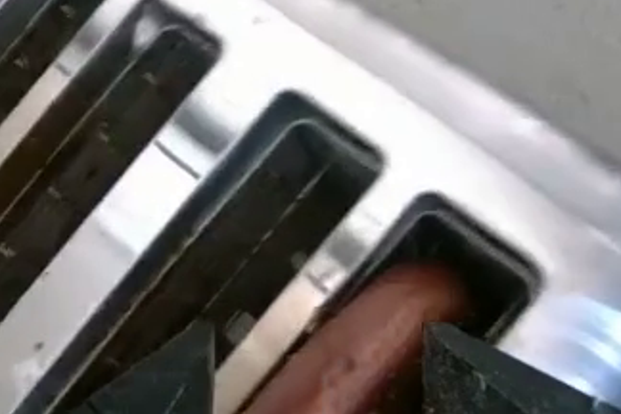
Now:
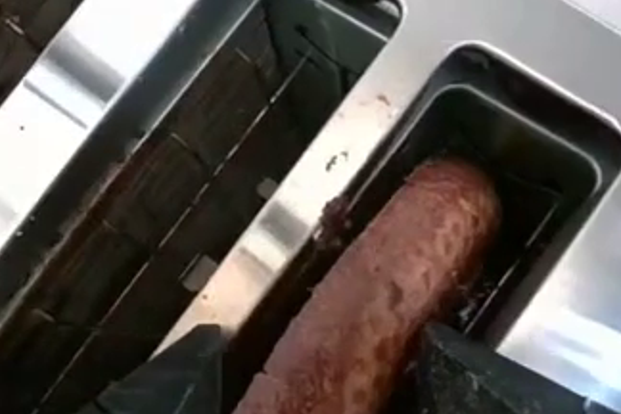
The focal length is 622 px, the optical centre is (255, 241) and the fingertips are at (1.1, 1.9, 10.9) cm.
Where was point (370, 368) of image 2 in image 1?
out of view
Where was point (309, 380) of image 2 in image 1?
out of view
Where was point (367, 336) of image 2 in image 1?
[326, 392]
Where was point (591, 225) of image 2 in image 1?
[520, 329]
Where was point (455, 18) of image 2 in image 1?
[423, 170]
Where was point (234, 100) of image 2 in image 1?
[268, 201]
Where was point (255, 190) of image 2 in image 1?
[289, 261]
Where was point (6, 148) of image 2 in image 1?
[101, 233]
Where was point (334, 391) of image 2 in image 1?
out of view
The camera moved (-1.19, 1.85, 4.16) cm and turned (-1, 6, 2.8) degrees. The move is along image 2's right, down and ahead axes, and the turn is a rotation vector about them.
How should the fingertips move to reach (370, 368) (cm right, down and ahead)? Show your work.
In image 1: out of view, so can't triangulate
Depth: about 9.9 cm
Right of the camera = (x - centre x) * depth / focal length = (370 - 255) * 9.9 / 622 = 1.8 cm
Down from the camera = (y - centre y) * depth / focal length = (368 - 241) * 9.9 / 622 = 2.0 cm
Offset = (right, down, depth) - fingertips = (1.8, 2.0, 9.9) - (1.1, 1.9, 10.9) = (0.7, 0.1, -1.0) cm
Would the fingertips close on that exact spot? yes
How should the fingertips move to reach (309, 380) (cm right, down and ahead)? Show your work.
In image 1: out of view, so can't triangulate
Depth: about 9.8 cm
Right of the camera = (x - centre x) * depth / focal length = (309 - 255) * 9.8 / 622 = 0.9 cm
Down from the camera = (y - centre y) * depth / focal length = (380 - 241) * 9.8 / 622 = 2.2 cm
Offset = (right, down, depth) - fingertips = (0.9, 2.2, 9.8) - (1.1, 1.9, 10.9) = (-0.2, 0.3, -1.1) cm
Would the fingertips close on that exact spot? yes
